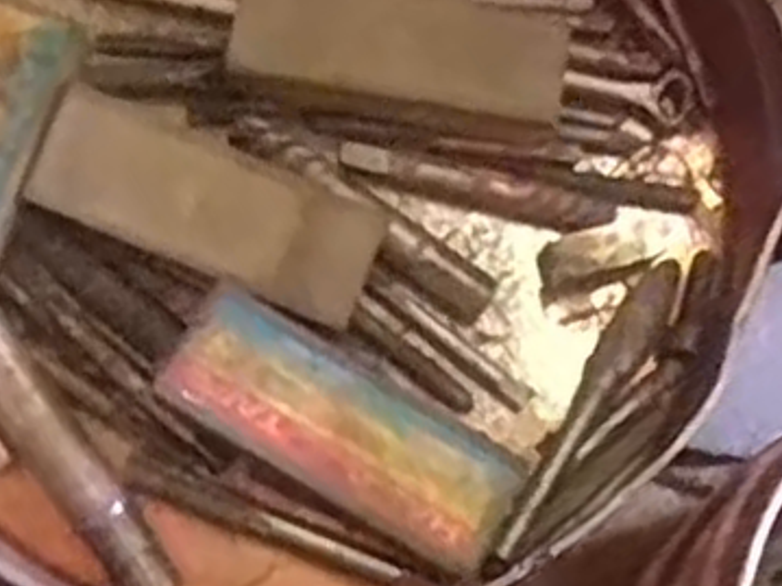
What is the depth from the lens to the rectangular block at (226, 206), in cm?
29.5
